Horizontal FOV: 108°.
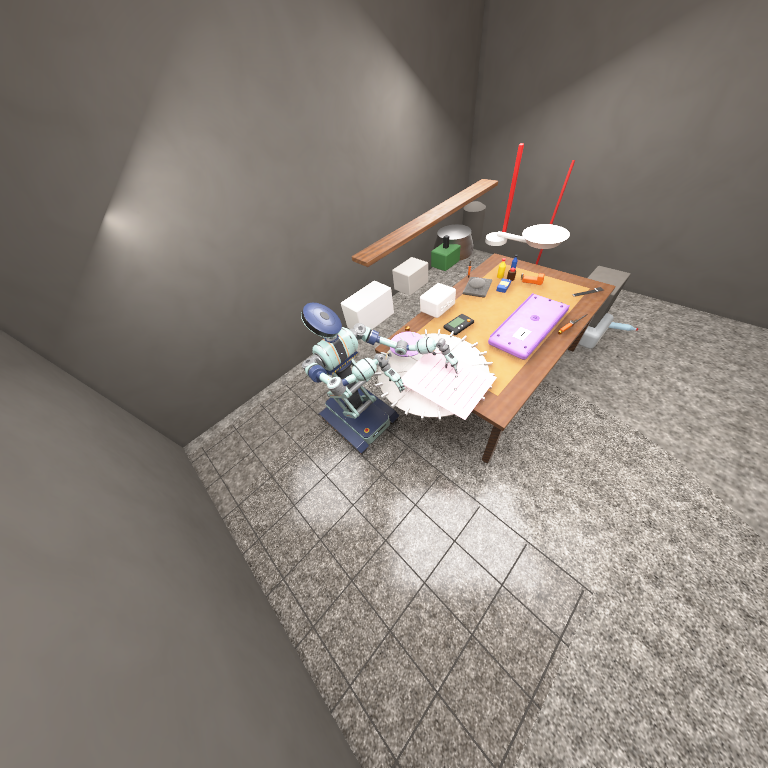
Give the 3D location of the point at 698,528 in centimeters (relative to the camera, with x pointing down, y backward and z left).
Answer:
(100.3, -192.4, -218.3)

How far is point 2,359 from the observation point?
58.06 inches

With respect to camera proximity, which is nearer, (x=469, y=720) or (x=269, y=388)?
(x=469, y=720)

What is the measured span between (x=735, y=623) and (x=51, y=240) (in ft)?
15.144

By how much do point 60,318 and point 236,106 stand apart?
186.4cm

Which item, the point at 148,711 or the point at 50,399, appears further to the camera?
the point at 50,399

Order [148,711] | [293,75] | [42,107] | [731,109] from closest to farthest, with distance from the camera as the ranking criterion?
[148,711]
[42,107]
[293,75]
[731,109]

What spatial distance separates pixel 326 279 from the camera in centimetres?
315.1

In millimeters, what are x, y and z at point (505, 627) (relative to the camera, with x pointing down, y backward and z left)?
(1523, -1733, -760)

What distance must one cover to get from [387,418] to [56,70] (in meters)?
2.799

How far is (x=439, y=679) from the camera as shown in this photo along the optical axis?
1.631m

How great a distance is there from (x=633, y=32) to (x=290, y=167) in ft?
10.368

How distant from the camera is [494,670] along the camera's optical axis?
5.332 ft

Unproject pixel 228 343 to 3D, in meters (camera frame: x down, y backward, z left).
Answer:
(-0.396, -2.706, 1.519)

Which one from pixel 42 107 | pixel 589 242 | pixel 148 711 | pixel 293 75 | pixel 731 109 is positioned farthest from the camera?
pixel 589 242

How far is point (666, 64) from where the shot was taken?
236.1 centimetres

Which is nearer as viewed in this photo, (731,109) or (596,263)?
(731,109)

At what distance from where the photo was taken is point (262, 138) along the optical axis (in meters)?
2.116

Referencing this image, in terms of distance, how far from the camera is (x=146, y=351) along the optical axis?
2.256m

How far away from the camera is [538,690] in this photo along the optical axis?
61.26 inches

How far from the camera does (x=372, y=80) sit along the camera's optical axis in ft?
8.102

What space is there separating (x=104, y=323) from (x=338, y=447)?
2004 millimetres

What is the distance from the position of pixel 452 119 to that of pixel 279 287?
292.6 cm
